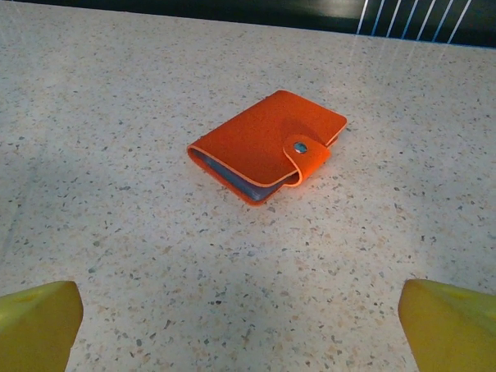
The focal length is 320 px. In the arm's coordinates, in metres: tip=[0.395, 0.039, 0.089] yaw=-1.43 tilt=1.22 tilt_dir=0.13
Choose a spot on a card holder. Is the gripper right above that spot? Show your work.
Card holder: pixel (268, 145)
Going straight down, the gripper lands at: (235, 368)
Error right in the picture ~ 0.024 m
Error up in the picture ~ 0.133 m
Picture right, in the arm's axes = (cos(yaw), sin(yaw)) = (cos(-1.43), sin(-1.43)) = (0.140, -0.990)
Picture up, in the arm's axes = (-sin(yaw), cos(yaw)) = (0.990, 0.140)
Move = error right * picture right + error up * picture up = 0.024 * (0.140, -0.990) + 0.133 * (0.990, 0.140) = (0.135, -0.005) m
New position = tip + move = (0.395, 0.039) + (0.135, -0.005) = (0.530, 0.034) m
Length of the move = sqrt(0.135**2 + (-0.005)**2) = 0.135 m
Lined up (within 0.02 m)? 0.135 >= 0.02, so no
